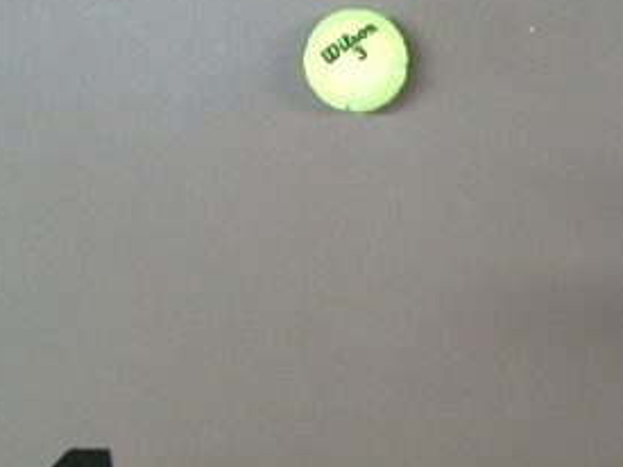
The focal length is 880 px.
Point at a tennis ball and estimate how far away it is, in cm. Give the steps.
Location: (359, 46)
Endpoints: (304, 61), (406, 61)
Span in the image = 406 − 304 = 102 px
Real span ≈ 6.6 cm
Depth = focal length × real span ÷ span in the image = 880 × 6.6 ÷ 102 = 56.9 cm
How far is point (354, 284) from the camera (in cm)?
64.0
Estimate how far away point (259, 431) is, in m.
0.652
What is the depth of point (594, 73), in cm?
62.0
